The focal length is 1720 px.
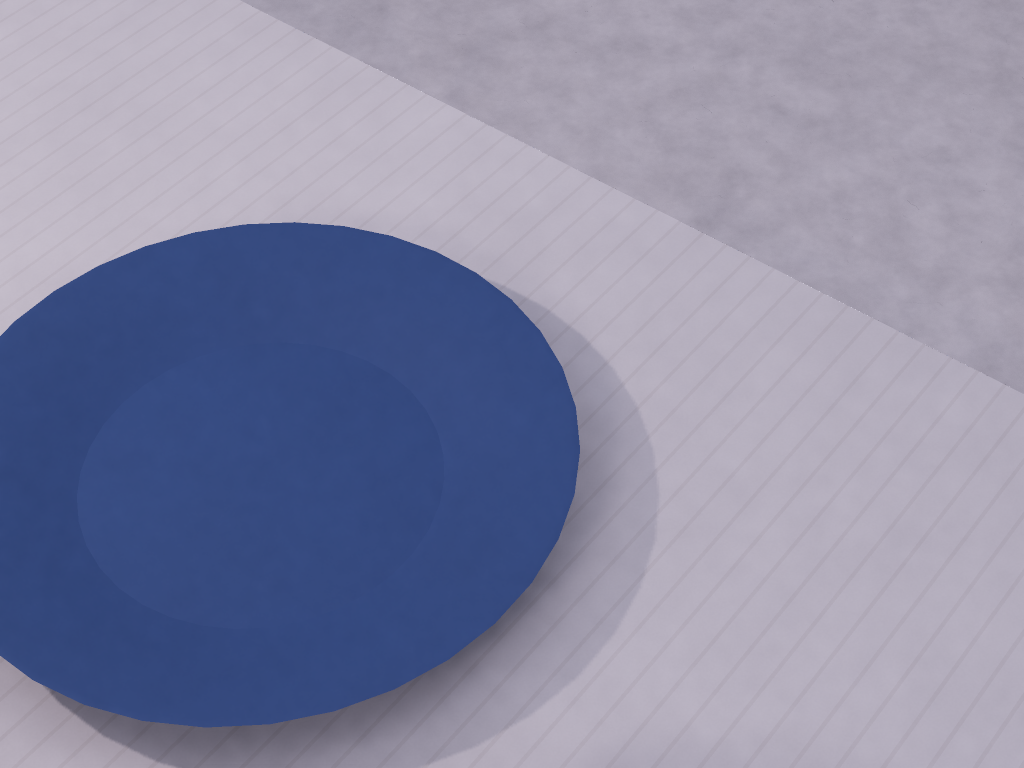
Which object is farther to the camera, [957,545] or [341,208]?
[341,208]

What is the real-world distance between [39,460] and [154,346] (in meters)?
0.073

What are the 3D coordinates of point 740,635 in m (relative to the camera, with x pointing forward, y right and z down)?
(0.641, 0.085, 0.094)

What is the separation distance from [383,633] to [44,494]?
154mm

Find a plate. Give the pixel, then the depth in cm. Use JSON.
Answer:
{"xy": [271, 473], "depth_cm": 69.0}

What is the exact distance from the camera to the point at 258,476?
2.261 ft

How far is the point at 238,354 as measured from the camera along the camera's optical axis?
734mm

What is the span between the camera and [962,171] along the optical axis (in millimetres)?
2217

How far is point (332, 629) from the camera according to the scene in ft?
2.087

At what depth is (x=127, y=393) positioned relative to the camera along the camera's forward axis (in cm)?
71.9

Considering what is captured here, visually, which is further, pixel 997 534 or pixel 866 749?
pixel 997 534

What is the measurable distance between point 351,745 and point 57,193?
33.4 cm

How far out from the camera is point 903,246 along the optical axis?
2.125 m

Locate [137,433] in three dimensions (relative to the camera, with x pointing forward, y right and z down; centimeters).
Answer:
(70.5, -15.3, 2.0)

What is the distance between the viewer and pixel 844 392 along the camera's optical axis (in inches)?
28.40

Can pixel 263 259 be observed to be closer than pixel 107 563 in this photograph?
No

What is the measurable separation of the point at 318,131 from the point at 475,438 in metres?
0.218

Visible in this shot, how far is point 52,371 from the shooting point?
71.4 cm
